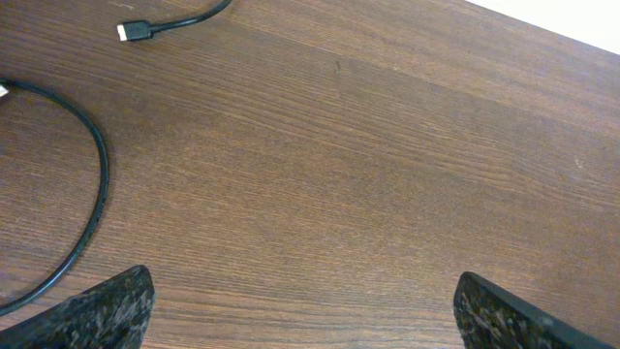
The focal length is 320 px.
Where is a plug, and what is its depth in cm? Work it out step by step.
Location: (134, 30)
Edge pixels: (118, 32), (150, 29)
Span in pixels = sqrt((150 - 118)^2 + (32 - 29)^2) = 32 px
True span ≈ 2.7 cm
Distance from the camera = focal length * true span / span in pixels = 320 * 2.7 / 32 = 27.0 cm
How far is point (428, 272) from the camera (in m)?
0.273
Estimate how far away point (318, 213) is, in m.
0.266
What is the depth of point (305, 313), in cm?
23.9
